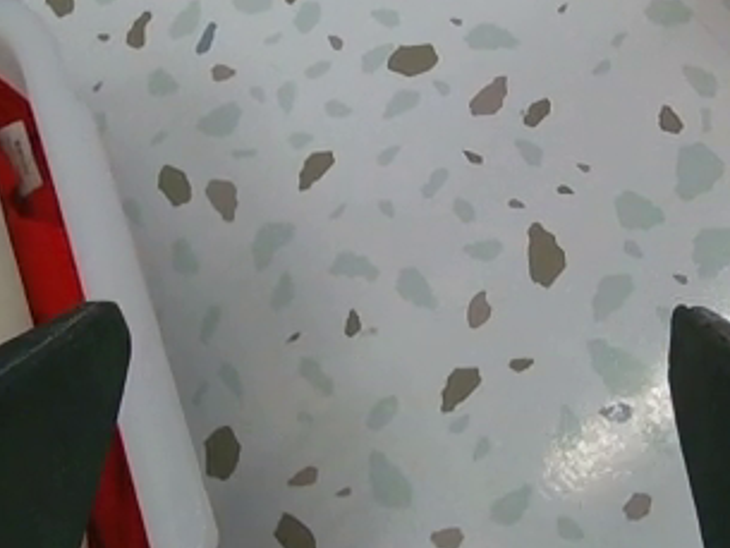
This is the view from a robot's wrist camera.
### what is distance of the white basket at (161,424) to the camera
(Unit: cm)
25.6 cm

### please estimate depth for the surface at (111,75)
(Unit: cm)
42.0 cm

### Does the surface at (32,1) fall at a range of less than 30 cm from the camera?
Nope

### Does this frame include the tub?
Yep

